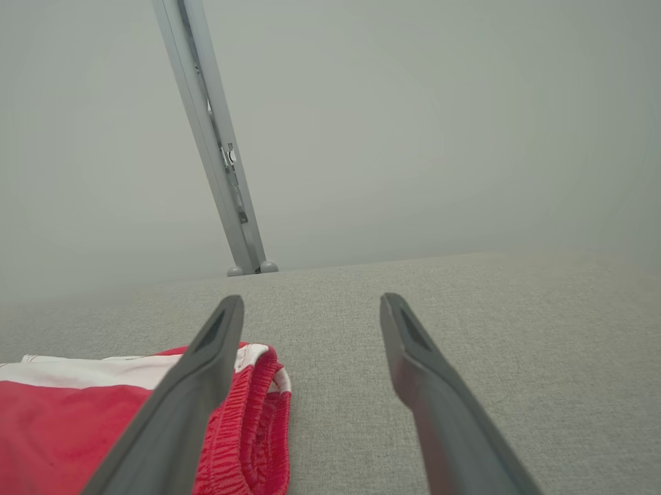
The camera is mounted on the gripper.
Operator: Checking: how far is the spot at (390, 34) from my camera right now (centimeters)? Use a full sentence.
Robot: Relative to the camera, the spot at (390, 34) sits at a depth of 58.2 cm.
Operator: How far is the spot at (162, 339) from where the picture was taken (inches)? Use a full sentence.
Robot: Along the camera's viewing axis, the spot at (162, 339) is 13.5 in out.
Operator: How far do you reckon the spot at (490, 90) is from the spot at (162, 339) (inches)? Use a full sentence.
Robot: The vector from the spot at (490, 90) to the spot at (162, 339) has a length of 24.9 in.
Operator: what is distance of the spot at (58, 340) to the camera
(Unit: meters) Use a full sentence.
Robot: In camera coordinates, the spot at (58, 340) has a depth of 0.365 m.
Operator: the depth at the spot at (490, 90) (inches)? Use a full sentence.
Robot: In this image, the depth of the spot at (490, 90) is roughly 23.9 in.
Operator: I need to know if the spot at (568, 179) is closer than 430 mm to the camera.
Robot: no
